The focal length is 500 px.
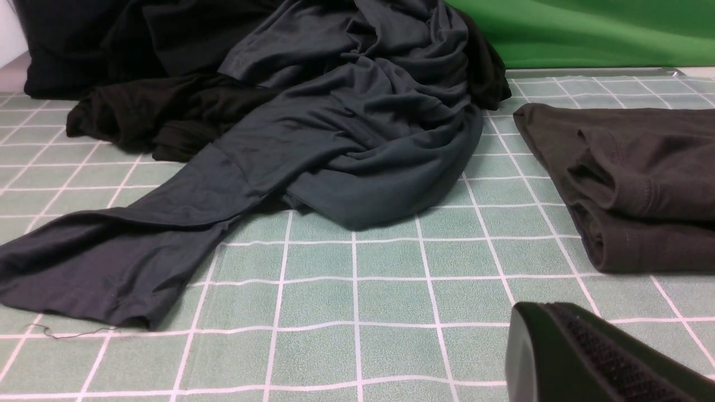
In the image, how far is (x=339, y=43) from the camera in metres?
0.451

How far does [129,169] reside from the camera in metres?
0.441

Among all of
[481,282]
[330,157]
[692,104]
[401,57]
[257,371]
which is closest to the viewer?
[257,371]

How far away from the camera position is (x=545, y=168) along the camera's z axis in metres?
0.431

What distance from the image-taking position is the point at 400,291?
318 mm

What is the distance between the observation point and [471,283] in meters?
0.324

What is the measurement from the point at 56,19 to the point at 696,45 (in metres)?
0.732

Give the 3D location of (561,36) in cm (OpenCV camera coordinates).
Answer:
(24.4, -20.8, 61.4)

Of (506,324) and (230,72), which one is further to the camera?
(230,72)

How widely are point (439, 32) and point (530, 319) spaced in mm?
403

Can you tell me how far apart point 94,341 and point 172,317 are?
4.3cm

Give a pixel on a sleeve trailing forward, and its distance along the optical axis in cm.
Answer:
[112,263], 33.5 cm

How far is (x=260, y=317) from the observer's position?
301mm

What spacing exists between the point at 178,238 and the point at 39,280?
0.088 m

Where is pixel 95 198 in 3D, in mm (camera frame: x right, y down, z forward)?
(-211, -7, 405)

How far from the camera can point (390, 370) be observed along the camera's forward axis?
27.0 centimetres

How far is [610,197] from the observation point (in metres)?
0.331

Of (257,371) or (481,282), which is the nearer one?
(257,371)
